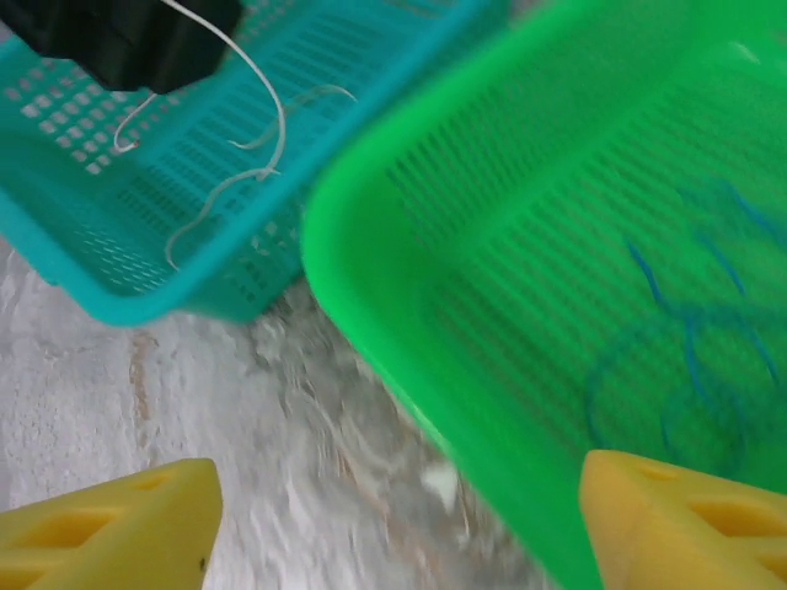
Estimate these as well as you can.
If I push the green basket near (547, 246) from its left side, will it move toward the centre or away from the centre of the photo?
(A) toward the centre
(B) away from the centre
Answer: B
If the left half of the photo were blacked out, could you still see the part of the green basket near (547, 246)?
(A) yes
(B) no
Answer: A
